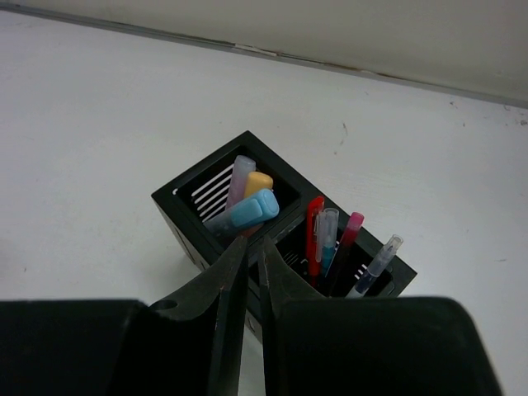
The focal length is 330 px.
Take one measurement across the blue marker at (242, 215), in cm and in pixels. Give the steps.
True size ≈ 2.2 cm
Edge pixels: (236, 204), (248, 227)
Apparent size = √((248 - 236)² + (227 - 204)²) = 26 px
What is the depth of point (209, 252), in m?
0.242
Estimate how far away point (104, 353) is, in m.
0.030
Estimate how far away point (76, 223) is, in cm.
40.1
